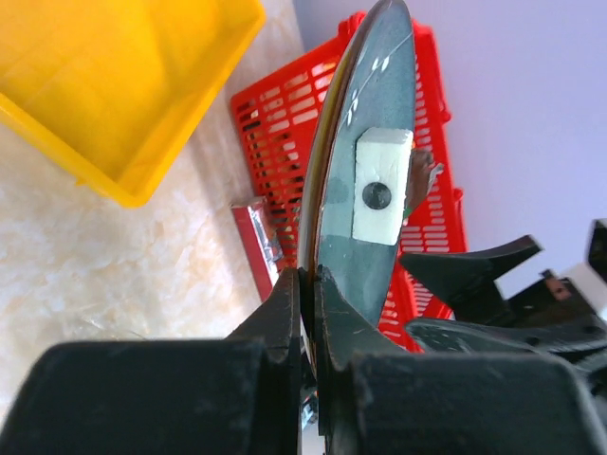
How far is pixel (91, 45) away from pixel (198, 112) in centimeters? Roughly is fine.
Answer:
I'd say 13 cm.
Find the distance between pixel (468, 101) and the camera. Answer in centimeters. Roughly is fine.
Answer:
Approximately 67 cm.
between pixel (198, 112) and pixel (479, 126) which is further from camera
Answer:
It's pixel (479, 126).
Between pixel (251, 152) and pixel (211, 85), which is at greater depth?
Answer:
Pixel (251, 152) is more distant.
